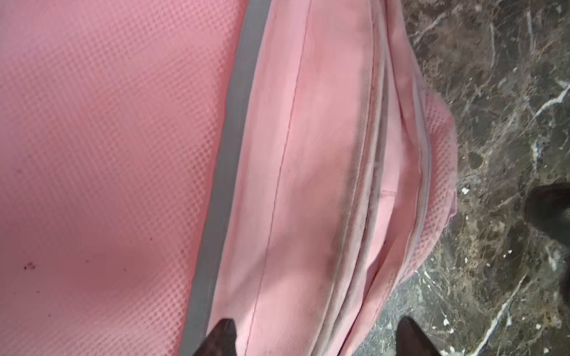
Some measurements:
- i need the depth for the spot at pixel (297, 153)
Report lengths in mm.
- 138 mm.
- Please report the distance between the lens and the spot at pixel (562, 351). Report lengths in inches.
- 12.0 in.
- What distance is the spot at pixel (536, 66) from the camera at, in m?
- 0.290 m.
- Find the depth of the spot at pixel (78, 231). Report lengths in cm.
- 12.9 cm.
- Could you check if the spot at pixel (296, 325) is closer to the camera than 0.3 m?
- Yep.
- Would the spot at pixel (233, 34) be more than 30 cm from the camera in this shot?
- Nope.
